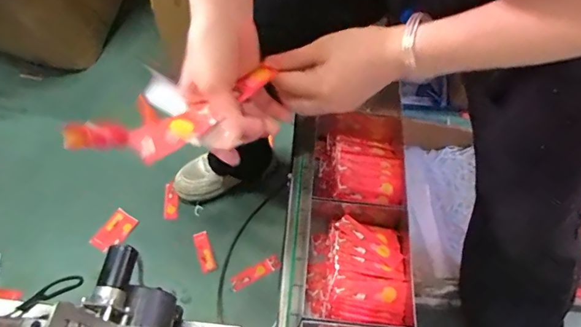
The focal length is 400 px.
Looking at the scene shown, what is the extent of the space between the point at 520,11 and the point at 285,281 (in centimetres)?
42.1

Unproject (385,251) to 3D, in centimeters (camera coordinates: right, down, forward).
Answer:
(12.2, 11.3, 51.9)

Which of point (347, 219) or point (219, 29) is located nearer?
point (219, 29)

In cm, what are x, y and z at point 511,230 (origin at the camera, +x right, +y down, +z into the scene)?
(30.0, 9.0, 55.0)

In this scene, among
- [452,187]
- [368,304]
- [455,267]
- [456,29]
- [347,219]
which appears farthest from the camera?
[452,187]

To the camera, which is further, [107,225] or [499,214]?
[107,225]

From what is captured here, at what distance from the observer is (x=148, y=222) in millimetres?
912

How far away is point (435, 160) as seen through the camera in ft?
2.971

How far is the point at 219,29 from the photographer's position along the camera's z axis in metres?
0.340

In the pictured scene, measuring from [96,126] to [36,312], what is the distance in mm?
549

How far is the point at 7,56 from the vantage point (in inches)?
43.99

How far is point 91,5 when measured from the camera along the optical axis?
3.524 ft

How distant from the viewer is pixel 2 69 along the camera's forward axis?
1092mm

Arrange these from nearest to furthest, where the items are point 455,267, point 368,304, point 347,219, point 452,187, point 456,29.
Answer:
point 456,29 → point 368,304 → point 347,219 → point 455,267 → point 452,187

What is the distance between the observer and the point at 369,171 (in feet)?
1.923

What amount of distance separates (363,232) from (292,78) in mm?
254

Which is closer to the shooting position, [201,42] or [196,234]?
[201,42]

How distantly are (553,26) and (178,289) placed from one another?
2.581ft

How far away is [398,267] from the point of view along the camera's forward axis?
1.715 feet

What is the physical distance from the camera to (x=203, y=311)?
31.92 inches

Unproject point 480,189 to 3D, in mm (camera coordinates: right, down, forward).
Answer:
(278, 38, 593)

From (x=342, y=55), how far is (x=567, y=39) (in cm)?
16.7
